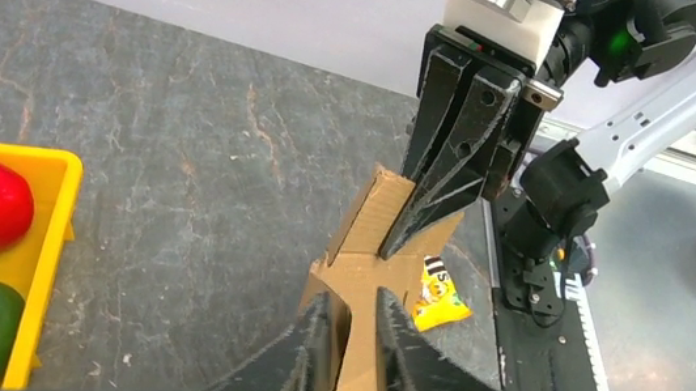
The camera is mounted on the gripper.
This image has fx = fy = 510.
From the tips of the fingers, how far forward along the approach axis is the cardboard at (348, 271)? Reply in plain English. Counting only the direction the gripper points, the cardboard at (348, 271) is ahead of the jaw tips by 9.2 centimetres.
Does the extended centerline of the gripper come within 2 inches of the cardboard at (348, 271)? nope
